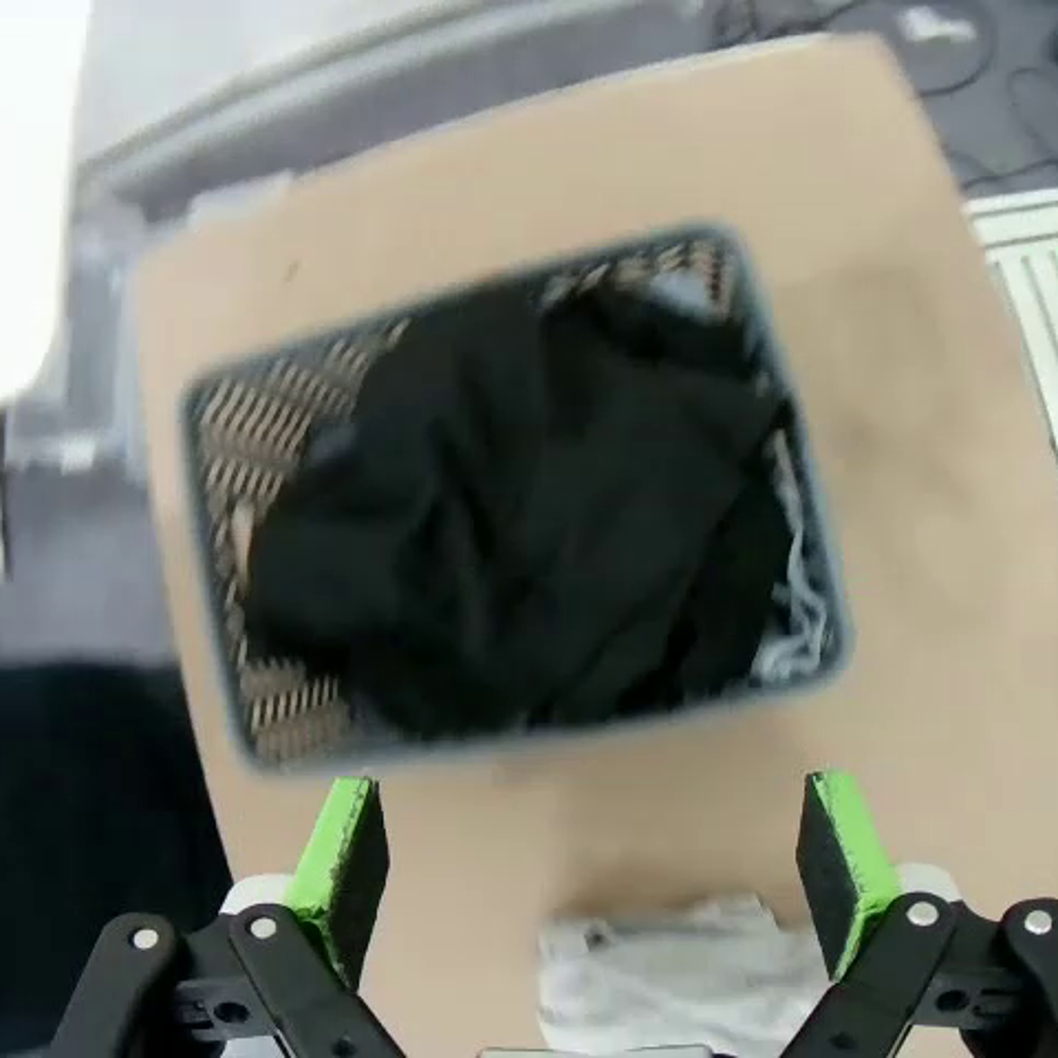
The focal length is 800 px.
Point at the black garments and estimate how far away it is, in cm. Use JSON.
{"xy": [521, 532], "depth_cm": 32.1}
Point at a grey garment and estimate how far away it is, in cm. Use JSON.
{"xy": [684, 970], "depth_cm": 40.1}
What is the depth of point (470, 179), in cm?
50.9
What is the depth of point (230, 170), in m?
1.573
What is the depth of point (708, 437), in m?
0.306
